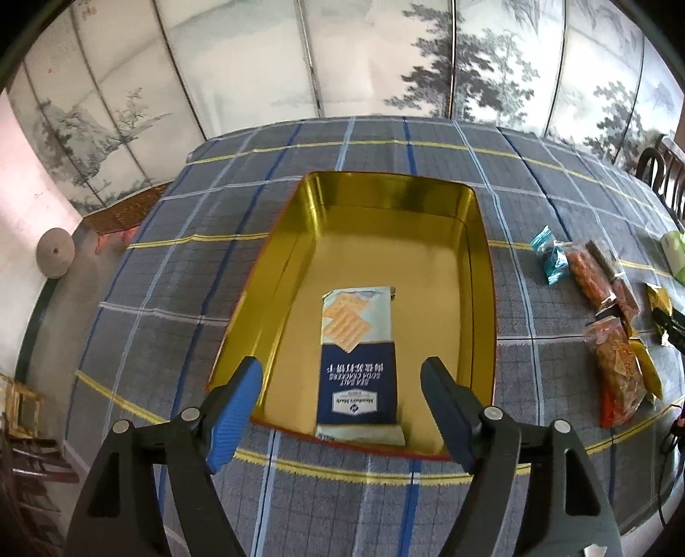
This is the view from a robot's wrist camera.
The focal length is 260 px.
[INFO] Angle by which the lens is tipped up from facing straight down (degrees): 35
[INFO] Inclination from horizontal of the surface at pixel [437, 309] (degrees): 1
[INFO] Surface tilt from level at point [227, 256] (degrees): 0
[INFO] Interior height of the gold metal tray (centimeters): 4.5
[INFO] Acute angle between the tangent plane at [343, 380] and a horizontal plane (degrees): 3
